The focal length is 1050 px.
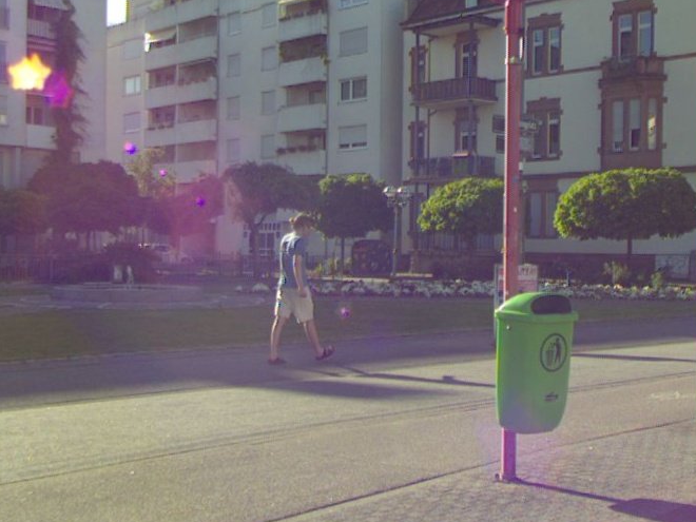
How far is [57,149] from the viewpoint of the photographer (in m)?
57.0

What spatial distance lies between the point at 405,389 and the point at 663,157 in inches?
1599

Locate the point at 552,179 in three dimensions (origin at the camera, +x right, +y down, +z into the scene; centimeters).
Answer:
(993, -388, 5240)

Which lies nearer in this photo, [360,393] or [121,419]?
[121,419]

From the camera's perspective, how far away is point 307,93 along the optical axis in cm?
6659

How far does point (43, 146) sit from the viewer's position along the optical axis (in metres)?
57.1

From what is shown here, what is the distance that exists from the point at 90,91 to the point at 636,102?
2962 cm

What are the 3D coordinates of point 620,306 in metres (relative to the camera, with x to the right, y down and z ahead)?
(6.15, 0.98, 24.33)

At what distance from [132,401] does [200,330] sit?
269 inches

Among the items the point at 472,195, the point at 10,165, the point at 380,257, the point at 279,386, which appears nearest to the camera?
the point at 279,386

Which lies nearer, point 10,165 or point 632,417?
point 632,417

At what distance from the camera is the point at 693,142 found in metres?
47.2

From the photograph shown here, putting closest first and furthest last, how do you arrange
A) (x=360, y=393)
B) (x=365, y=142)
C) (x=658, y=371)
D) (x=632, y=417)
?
1. (x=632, y=417)
2. (x=360, y=393)
3. (x=658, y=371)
4. (x=365, y=142)

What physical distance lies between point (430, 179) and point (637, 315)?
36.3m

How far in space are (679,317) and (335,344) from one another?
10795 millimetres

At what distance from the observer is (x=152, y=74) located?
253ft

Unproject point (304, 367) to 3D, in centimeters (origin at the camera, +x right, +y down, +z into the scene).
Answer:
(-55, 124, 1273)

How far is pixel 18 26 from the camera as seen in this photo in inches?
2154

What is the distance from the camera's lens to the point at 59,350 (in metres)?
13.3

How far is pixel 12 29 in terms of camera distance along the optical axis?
5448cm

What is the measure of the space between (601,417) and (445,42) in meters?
50.7

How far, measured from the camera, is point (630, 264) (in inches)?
1631

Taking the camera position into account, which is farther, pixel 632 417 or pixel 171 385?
pixel 171 385
